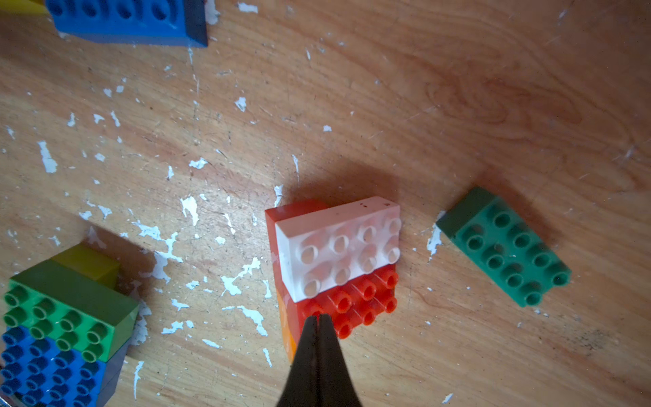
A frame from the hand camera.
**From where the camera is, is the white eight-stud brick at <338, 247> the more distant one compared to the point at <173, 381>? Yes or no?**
No.

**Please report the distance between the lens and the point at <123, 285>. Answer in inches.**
That's 7.0 inches.

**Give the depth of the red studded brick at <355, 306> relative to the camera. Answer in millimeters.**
123 millimeters or so.

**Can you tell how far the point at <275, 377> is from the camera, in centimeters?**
Approximately 19.2 centimeters.

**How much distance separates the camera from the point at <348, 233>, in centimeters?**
I'd say 11.0 centimeters.

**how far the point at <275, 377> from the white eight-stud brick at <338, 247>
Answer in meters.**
It's about 0.154 meters.

